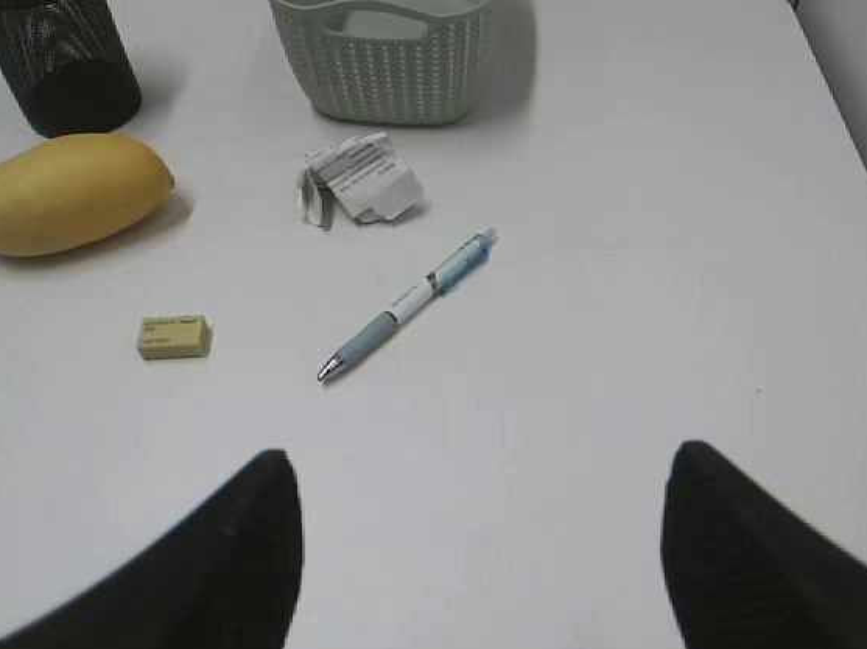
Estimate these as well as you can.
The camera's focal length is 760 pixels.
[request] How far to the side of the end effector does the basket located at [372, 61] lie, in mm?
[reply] 64 mm left
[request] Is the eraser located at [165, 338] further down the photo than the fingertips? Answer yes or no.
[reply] no
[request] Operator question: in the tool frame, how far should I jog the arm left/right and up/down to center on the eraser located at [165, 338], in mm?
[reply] 164 mm left and 90 mm down
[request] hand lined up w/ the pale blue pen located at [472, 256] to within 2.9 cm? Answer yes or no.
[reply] no
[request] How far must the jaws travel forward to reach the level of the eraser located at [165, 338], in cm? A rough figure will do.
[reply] 27 cm
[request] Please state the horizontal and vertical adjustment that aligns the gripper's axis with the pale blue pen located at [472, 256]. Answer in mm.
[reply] 3 mm left and 65 mm down
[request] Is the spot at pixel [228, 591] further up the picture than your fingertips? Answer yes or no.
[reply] no
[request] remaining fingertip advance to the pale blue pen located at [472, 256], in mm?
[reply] 333 mm
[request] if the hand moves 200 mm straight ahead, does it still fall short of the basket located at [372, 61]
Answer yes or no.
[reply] yes
